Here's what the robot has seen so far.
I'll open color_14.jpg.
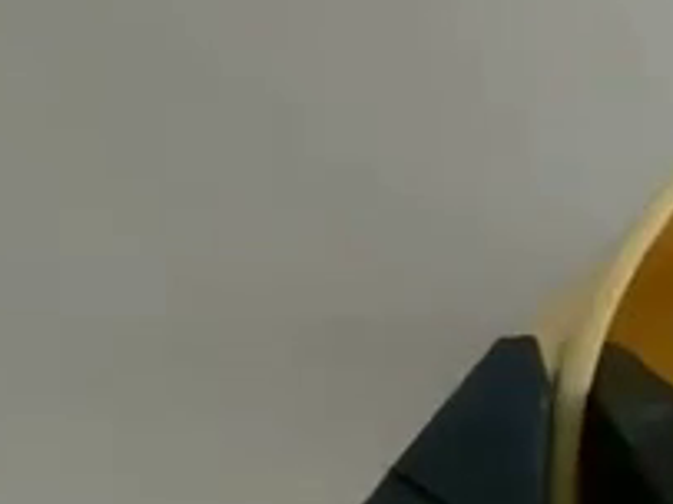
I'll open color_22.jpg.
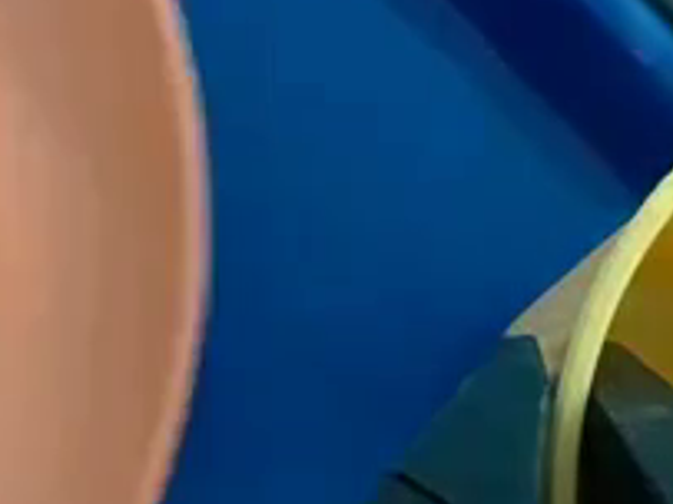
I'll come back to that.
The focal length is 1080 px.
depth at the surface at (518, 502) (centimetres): 7.1
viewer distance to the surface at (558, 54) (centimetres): 23.4
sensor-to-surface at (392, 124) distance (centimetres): 23.5
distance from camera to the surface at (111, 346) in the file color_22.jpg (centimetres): 20.1
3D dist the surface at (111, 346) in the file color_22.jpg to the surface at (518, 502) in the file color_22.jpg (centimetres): 14.0
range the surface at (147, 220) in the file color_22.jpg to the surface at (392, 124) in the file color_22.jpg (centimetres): 6.2
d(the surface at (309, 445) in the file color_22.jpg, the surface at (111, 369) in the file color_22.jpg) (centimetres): 4.7
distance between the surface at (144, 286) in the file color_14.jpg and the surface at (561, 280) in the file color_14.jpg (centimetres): 8.9
